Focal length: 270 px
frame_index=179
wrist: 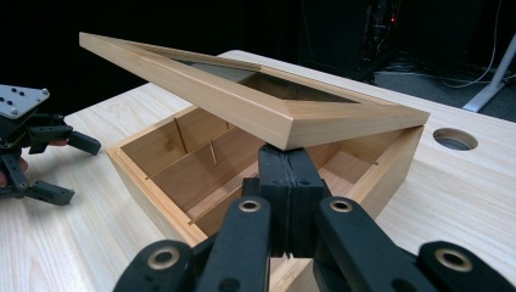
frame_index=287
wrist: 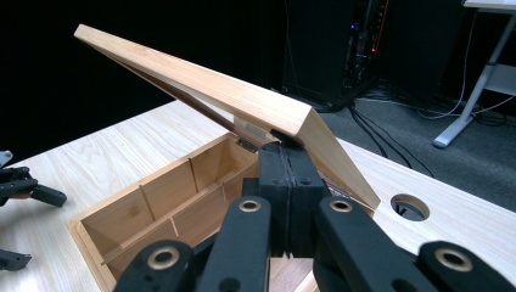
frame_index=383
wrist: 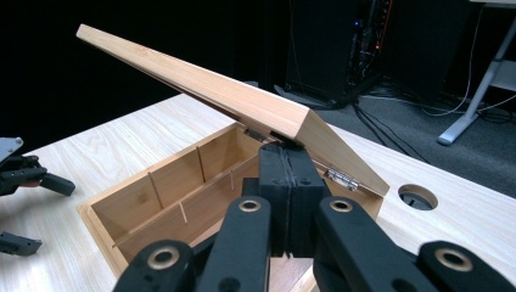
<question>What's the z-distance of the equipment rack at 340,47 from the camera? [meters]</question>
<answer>1.666 m</answer>
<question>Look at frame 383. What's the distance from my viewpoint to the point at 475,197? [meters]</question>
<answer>0.360 m</answer>
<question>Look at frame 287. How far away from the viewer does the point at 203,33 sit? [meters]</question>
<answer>1.263 m</answer>
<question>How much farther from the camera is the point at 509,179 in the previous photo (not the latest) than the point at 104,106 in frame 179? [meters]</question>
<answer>0.745 m</answer>
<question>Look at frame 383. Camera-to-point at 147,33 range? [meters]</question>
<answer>1.088 m</answer>
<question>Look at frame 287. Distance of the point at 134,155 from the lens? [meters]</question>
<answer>0.489 m</answer>
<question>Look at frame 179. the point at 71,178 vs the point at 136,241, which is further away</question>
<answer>the point at 71,178</answer>
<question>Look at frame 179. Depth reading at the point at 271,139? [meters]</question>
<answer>0.094 m</answer>
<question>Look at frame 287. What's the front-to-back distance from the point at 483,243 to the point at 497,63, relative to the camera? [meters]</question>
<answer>1.111 m</answer>
